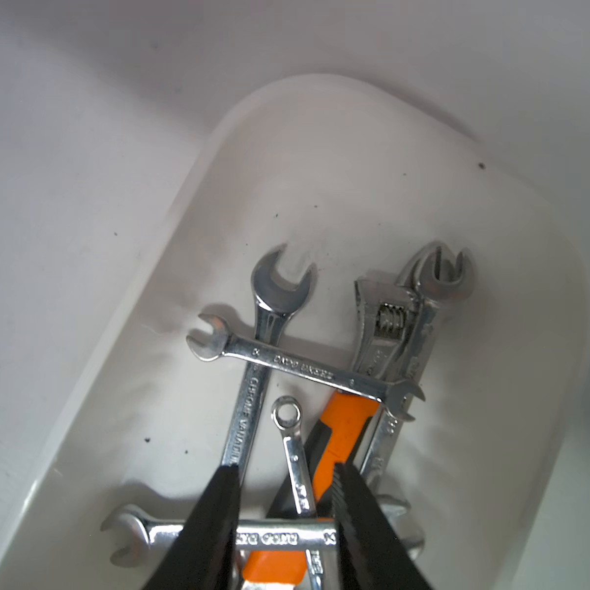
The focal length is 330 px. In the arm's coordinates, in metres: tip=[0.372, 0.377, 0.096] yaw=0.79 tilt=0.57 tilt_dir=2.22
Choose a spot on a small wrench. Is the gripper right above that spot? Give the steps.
Small wrench: at (224, 345)
Spot straight below the gripper: (268, 415)
Gap right in the picture ≈ -0.022 m
Gap up in the picture ≈ 0.034 m
Picture right, in the arm's axes = (cos(yaw), sin(yaw)) = (cos(0.79), sin(0.79)) = (0.704, 0.710)
Picture up, in the arm's axes = (-sin(yaw), cos(yaw)) = (-0.710, 0.704)
Move = gap right * picture right + gap up * picture up = -0.022 * (0.704, 0.710) + 0.034 * (-0.710, 0.704) = (-0.040, 0.008) m
Goal = tip + move = (0.372, 0.377) + (-0.040, 0.008) = (0.332, 0.385) m
Distance to move = sqrt((-0.040)^2 + 0.008^2) = 0.041 m
Lined up (within 0.02 m)? 0.041 >= 0.02, so no
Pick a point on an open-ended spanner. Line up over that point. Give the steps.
Open-ended spanner: at (277, 300)
Spot straight below the gripper: (268, 415)
Gap right in the picture ≈ 0.004 m
Gap up in the picture ≈ 0.055 m
Picture right, in the arm's axes = (cos(yaw), sin(yaw)) = (cos(0.79), sin(0.79)) = (0.704, 0.710)
Picture up, in the arm's axes = (-sin(yaw), cos(yaw)) = (-0.710, 0.704)
Move = gap right * picture right + gap up * picture up = 0.004 * (0.704, 0.710) + 0.055 * (-0.710, 0.704) = (-0.036, 0.042) m
Goal = tip + move = (0.372, 0.377) + (-0.036, 0.042) = (0.336, 0.419) m
Distance to move = sqrt((-0.036)^2 + 0.042^2) = 0.055 m
Already lined up (within 0.02 m)? 0.055 >= 0.02, so no
